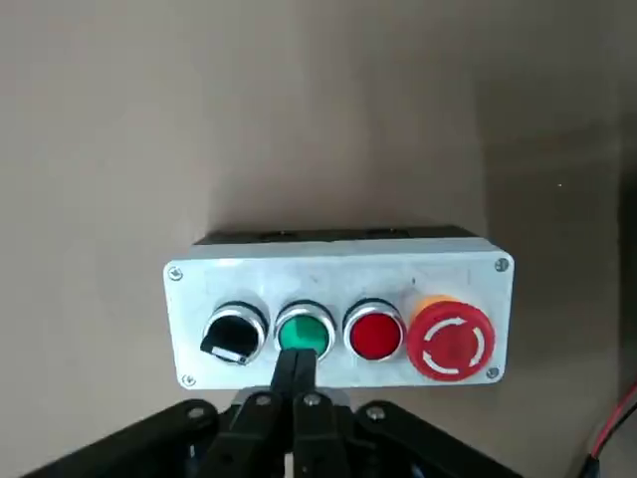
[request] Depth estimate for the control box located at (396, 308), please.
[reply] 18.6 cm
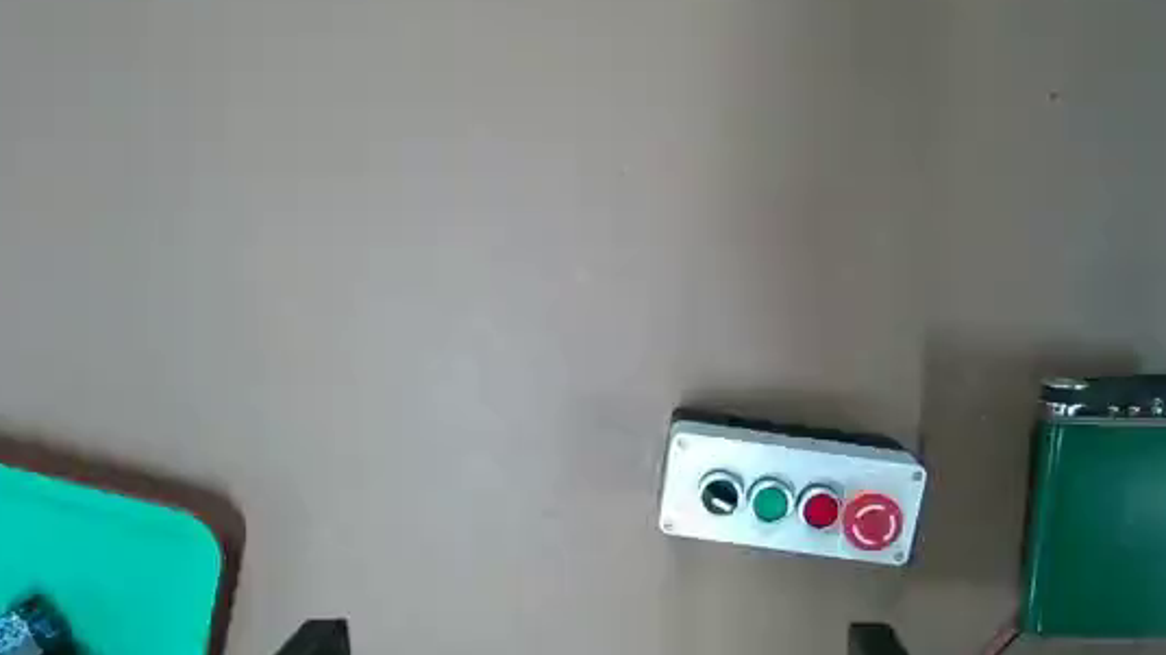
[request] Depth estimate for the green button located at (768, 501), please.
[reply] 55.0 cm
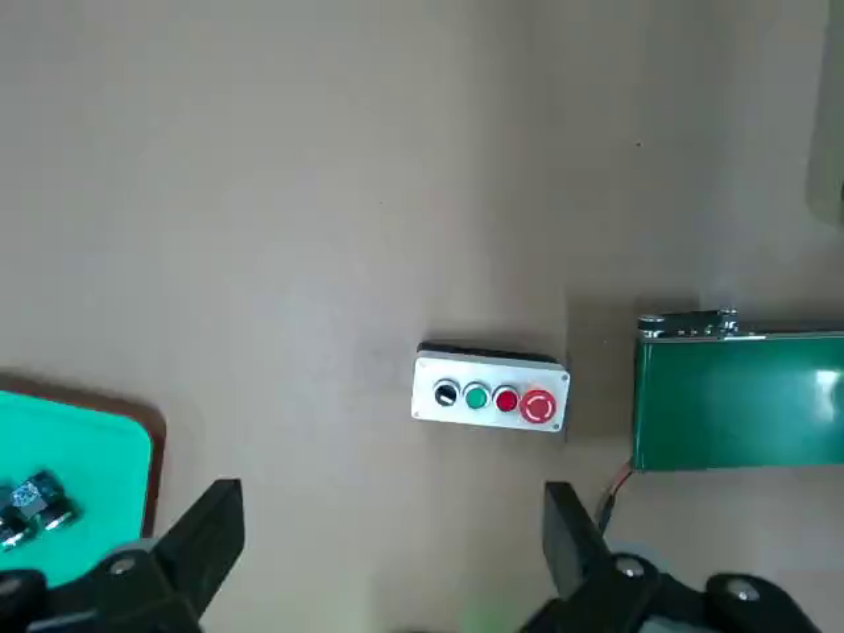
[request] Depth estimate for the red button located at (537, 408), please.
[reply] 54.9 cm
